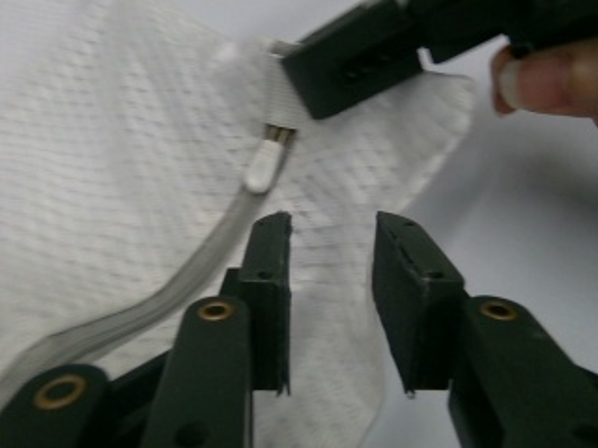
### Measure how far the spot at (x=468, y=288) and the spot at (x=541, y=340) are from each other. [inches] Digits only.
3.3

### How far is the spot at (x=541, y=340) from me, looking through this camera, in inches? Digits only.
2.5

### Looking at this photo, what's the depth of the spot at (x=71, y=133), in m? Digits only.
0.170

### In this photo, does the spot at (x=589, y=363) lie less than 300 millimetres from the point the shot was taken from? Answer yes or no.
Yes.

